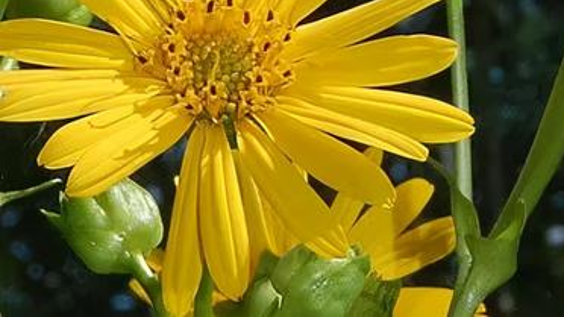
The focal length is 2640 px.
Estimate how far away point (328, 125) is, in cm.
37.0
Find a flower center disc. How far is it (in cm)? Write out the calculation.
Pixel: (222, 58)
Edges: (156, 43), (291, 73)
Size in pixels = sqrt((291 - 156)^2 + (73 - 43)^2) = 138 px
Actual size ≈ 2.0 cm
Depth = focal length * actual size / size in pixels = 2640 * 2.0 / 138 = 38.3 cm
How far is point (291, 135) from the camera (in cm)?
37.1
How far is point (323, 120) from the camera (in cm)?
37.2
